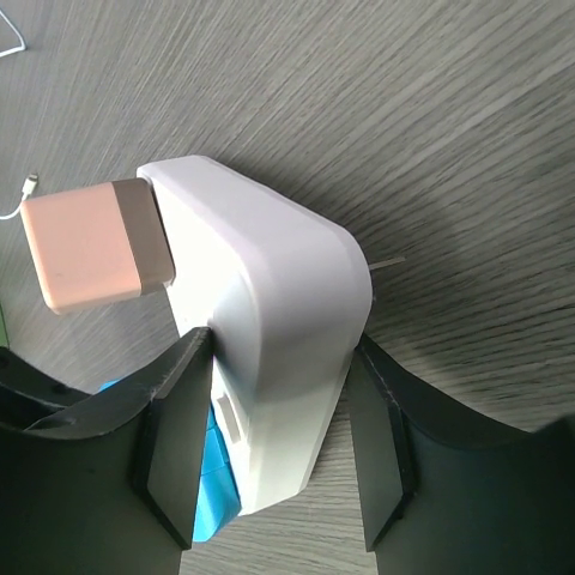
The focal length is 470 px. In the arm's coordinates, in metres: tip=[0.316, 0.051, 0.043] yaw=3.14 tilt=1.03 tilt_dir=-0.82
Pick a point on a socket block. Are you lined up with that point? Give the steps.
Socket block: at (264, 288)
Going straight down, the gripper lands at: (280, 343)
Offset right in the image ≈ 0.027 m, ignoring height (the point only appears left of the landing spot because of the viewpoint)
Offset up in the image ≈ 0.026 m
Image right, in the arm's axes = (cos(yaw), sin(yaw)) = (cos(3.14), sin(3.14)) = (-1.000, 0.002)
Image up, in the arm's axes = (-sin(yaw), cos(yaw)) = (-0.002, -1.000)
Move = offset right × image right + offset up × image up = 0.027 × (-1.000, 0.002) + 0.026 × (-0.002, -1.000) = (-0.027, -0.026) m
Target = tip + move = (0.316, 0.051) + (-0.027, -0.026) = (0.289, 0.025) m
Length of the move = √((-0.027)² + (-0.026)²) = 0.037 m
Lined up (within 0.02 m)? 0.037 ≥ 0.02, so no
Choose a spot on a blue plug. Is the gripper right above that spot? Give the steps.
Blue plug: at (210, 485)
Going straight down, the gripper lands at: (280, 343)
Offset right in the image ≈ -0.022 m
Offset up in the image ≈ -0.056 m
Image right, in the arm's axes = (cos(yaw), sin(yaw)) = (cos(3.14), sin(3.14)) = (-1.000, 0.002)
Image up, in the arm's axes = (-sin(yaw), cos(yaw)) = (-0.002, -1.000)
Move = offset right × image right + offset up × image up = -0.022 × (-1.000, 0.002) + (-0.056) × (-0.002, -1.000) = (0.022, 0.056) m
Target = tip + move = (0.316, 0.051) + (0.022, 0.056) = (0.338, 0.107) m
Length of the move = √(0.022² + 0.056²) = 0.060 m
Lined up (within 0.02 m)? 0.060 ≥ 0.02, so no
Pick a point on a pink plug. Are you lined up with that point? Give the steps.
Pink plug: at (96, 246)
Going straight down, the gripper lands at: (280, 343)
Offset right in the image ≈ -0.055 m
Offset up in the image ≈ 0.029 m
Image right, in the arm's axes = (cos(yaw), sin(yaw)) = (cos(3.14), sin(3.14)) = (-1.000, 0.002)
Image up, in the arm's axes = (-sin(yaw), cos(yaw)) = (-0.002, -1.000)
Move = offset right × image right + offset up × image up = -0.055 × (-1.000, 0.002) + 0.029 × (-0.002, -1.000) = (0.055, -0.029) m
Target = tip + move = (0.316, 0.051) + (0.055, -0.029) = (0.371, 0.022) m
Length of the move = √(0.055² + (-0.029)²) = 0.062 m
Lined up (within 0.02 m)? 0.062 ≥ 0.02, so no
